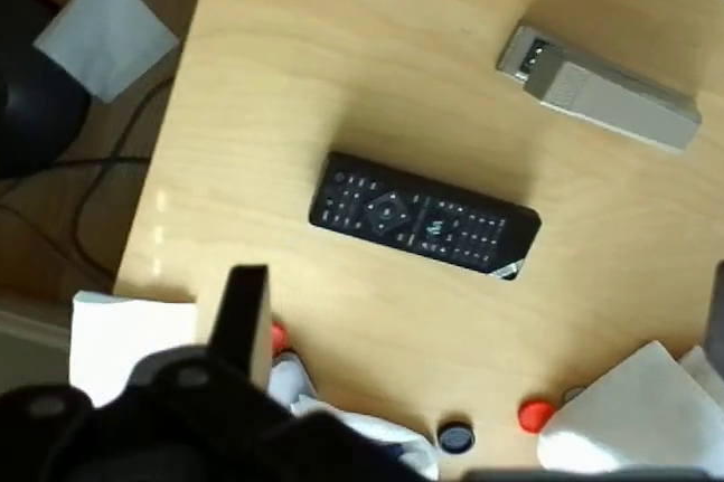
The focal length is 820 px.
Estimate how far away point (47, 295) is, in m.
1.455
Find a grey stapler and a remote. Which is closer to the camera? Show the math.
Grey stapler: at (609, 92), depth: about 51.2 cm
Remote: at (425, 216), depth: about 57.0 cm
Compare the depths: 51.2 < 57.0
Closer to the camera: grey stapler
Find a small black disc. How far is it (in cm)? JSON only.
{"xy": [457, 435], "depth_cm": 67.9}
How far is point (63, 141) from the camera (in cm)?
129.4
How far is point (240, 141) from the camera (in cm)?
57.2
